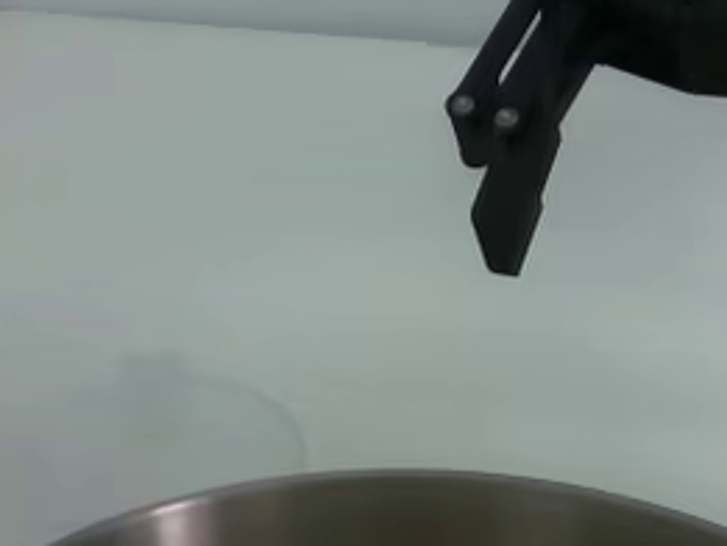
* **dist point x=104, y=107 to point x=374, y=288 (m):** 0.20
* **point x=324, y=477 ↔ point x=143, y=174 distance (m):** 0.31
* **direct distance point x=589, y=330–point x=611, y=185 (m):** 0.12
